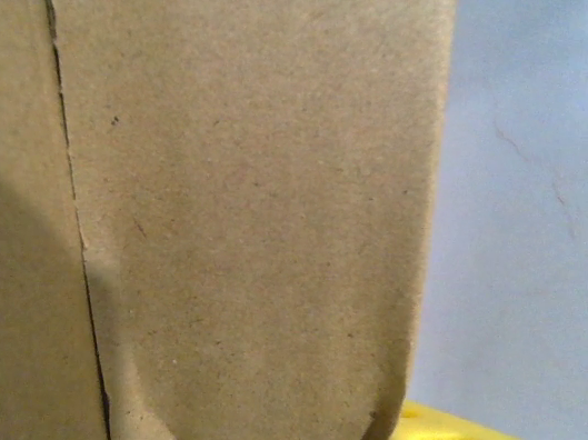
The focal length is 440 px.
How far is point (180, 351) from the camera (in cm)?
6.6
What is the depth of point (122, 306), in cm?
6.4
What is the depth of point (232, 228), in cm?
6.2
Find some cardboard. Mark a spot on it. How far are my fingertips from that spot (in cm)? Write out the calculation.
Where the fingertips would meet: pixel (244, 415), depth ≈ 9.4 cm
Cardboard: pixel (255, 126), depth ≈ 5.9 cm
Forward = object depth − fingertip depth = 5.9 − 9.4 = -3.5 cm
Right of the fingertips ≈ 0.1 cm
Down from the fingertips ≈ -5.2 cm
Straight-line distance = √(forward² + right² + down²) = √((-3.5)² + 0.1² + (-5.2)²) = 6.3 cm
